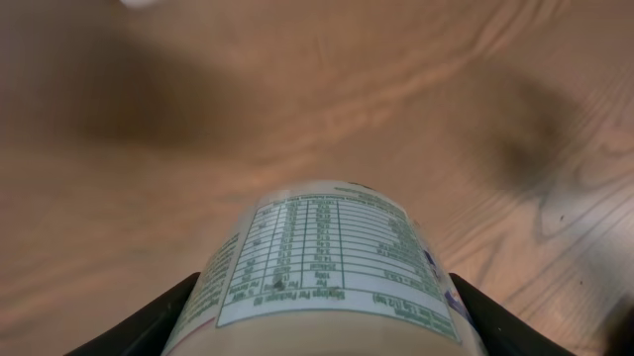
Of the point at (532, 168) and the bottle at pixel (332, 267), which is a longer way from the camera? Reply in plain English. I'd go with the point at (532, 168).
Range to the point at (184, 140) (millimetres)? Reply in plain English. I'd say 250mm.
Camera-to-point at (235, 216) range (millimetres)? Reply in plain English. Depth: 257mm.
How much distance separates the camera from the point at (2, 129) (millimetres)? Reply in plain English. It's about 213mm away.
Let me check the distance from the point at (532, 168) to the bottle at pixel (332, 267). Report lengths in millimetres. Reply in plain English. I'd say 403mm.
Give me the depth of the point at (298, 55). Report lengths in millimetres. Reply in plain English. About 290mm from the camera.
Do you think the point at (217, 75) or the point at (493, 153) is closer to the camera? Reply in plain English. the point at (217, 75)
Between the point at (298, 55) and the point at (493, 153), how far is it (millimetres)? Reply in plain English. It's about 239mm.
